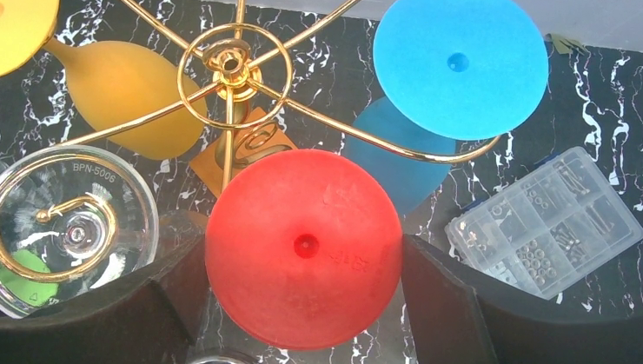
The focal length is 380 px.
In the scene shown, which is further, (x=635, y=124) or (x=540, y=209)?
(x=635, y=124)

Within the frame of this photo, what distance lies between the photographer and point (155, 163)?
0.50 meters

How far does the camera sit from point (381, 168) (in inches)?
9.64

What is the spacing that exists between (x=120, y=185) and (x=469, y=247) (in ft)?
1.38

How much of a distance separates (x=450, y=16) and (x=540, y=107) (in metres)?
0.45

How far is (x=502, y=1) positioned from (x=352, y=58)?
1.262 feet

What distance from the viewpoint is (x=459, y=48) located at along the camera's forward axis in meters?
0.17

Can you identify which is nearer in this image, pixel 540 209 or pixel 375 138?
pixel 375 138

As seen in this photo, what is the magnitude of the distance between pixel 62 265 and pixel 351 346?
0.39 m

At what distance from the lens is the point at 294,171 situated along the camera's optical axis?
0.14 metres

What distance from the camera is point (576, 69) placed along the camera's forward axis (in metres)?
0.55

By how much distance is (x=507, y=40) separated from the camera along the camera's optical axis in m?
0.17

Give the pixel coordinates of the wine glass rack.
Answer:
(235, 65)

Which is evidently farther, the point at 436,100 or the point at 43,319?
the point at 436,100

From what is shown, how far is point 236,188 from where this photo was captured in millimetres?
135

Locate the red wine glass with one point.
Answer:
(303, 242)

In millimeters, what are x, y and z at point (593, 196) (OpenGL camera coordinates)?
(338, -19, -472)

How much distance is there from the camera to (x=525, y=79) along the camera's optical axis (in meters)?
0.16

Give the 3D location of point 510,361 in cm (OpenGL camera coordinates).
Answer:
(3.4, -3.2, -6.7)
